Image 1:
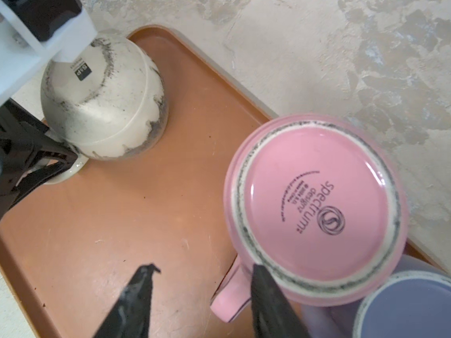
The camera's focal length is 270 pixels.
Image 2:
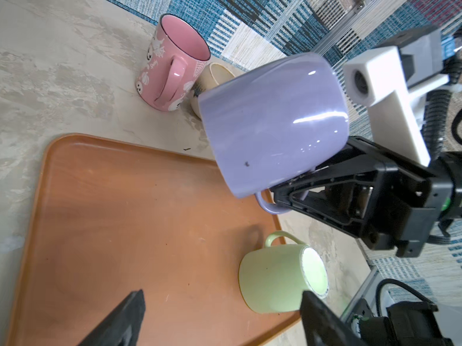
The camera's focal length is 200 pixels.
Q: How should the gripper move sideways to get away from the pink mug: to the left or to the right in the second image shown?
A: right
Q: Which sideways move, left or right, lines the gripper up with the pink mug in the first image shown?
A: right
